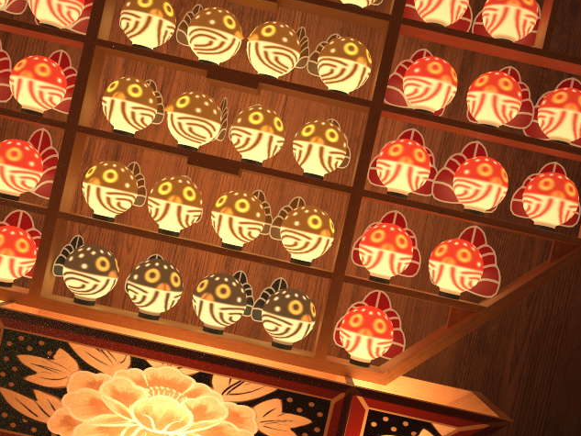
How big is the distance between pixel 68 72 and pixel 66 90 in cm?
5

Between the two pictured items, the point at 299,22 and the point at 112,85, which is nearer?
the point at 112,85

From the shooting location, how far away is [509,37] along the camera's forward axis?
206 centimetres

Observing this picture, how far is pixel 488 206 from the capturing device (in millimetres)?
2048

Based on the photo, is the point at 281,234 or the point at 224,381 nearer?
the point at 224,381

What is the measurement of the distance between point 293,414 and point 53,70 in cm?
104

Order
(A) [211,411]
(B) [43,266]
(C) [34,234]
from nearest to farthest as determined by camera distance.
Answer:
1. (A) [211,411]
2. (B) [43,266]
3. (C) [34,234]

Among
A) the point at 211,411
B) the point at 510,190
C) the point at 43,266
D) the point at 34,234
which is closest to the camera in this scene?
the point at 211,411

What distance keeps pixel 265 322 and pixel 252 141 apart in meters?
0.46

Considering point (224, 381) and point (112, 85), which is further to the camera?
point (112, 85)

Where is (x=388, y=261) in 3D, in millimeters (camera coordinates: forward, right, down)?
(2017, 245, 108)

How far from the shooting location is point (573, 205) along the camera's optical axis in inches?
79.7

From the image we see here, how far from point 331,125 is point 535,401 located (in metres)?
1.24

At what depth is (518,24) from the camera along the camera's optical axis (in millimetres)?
2033

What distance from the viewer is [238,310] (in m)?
2.04

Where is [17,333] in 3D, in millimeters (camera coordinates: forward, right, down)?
(1903, -637, 271)

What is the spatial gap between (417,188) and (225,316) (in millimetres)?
583

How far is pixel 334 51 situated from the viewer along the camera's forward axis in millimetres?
2033

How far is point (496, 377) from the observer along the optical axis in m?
2.64

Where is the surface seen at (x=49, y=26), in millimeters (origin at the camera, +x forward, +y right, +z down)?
(2072, -608, -483)

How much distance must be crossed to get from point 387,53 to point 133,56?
0.64 meters

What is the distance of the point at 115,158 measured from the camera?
2.66m

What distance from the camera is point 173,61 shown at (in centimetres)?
204
